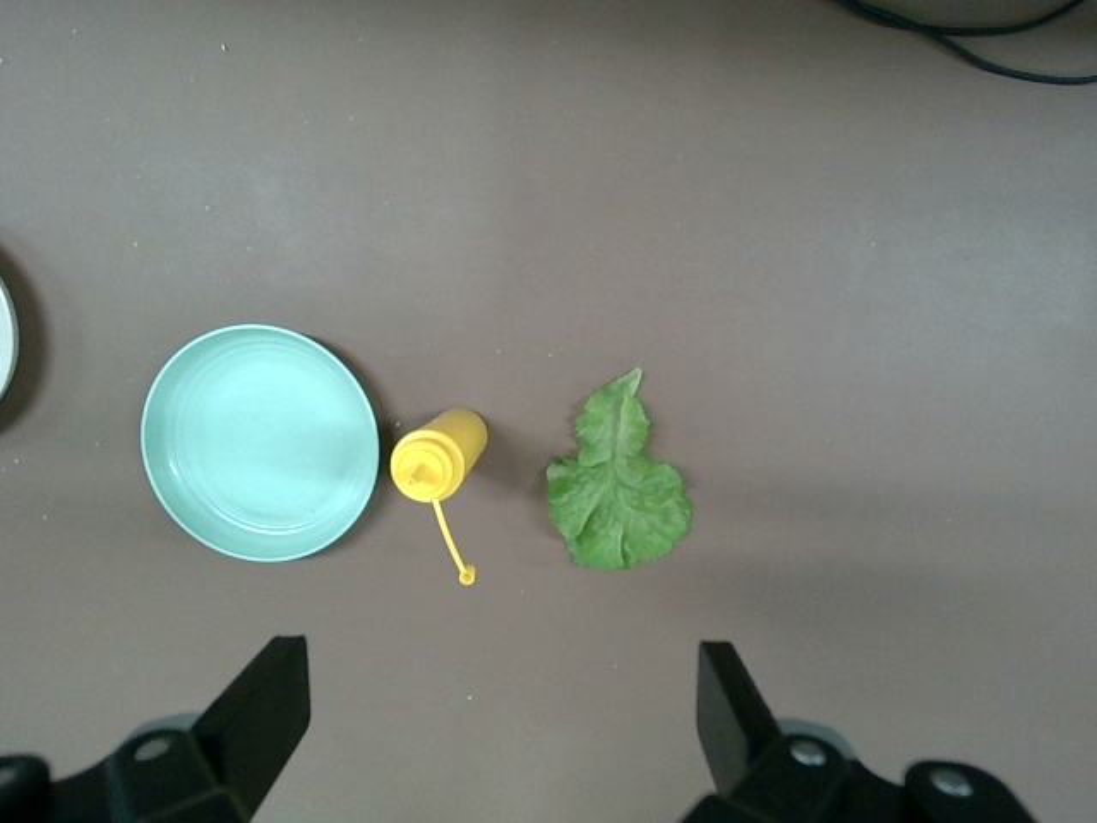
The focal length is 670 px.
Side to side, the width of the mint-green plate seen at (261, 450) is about 196 mm.
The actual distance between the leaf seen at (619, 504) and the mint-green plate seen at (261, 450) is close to 307 mm.
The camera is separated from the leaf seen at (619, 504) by 559 mm.
